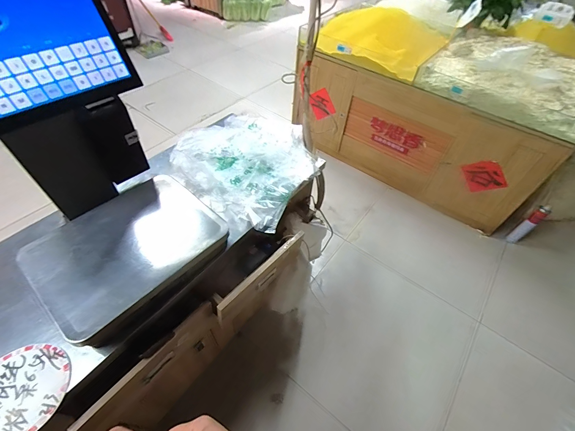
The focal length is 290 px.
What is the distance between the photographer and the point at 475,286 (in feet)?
5.641

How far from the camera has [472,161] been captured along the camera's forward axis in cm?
175.1

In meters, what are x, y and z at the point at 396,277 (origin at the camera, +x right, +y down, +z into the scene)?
(0.668, 0.379, 1.755)

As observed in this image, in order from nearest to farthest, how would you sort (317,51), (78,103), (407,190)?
(78,103), (317,51), (407,190)

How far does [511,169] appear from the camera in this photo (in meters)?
1.627

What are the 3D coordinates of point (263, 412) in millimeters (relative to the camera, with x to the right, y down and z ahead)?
(-104, 858, 1249)

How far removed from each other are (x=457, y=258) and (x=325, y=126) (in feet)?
4.334

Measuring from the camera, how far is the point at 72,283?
60.4cm

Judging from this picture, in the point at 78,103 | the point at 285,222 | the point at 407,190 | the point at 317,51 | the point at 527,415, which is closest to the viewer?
the point at 78,103

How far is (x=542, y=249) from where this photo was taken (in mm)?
1907

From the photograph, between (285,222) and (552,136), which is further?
(552,136)

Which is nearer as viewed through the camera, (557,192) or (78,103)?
(78,103)

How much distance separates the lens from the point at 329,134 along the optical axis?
7.462 feet

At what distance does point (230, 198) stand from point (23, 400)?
0.575 metres

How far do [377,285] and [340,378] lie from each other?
56.5 cm

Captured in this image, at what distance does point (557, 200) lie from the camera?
6.393ft

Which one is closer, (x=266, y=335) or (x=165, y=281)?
(x=165, y=281)

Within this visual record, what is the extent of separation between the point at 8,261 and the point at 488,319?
2032 millimetres

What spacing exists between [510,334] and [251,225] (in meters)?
1.539

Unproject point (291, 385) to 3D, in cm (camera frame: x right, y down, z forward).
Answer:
(1.9, 79.4, 133.6)

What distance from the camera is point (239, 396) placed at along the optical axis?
1.272 meters

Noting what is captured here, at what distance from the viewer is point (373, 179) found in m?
2.252

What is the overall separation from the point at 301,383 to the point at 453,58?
1987 mm
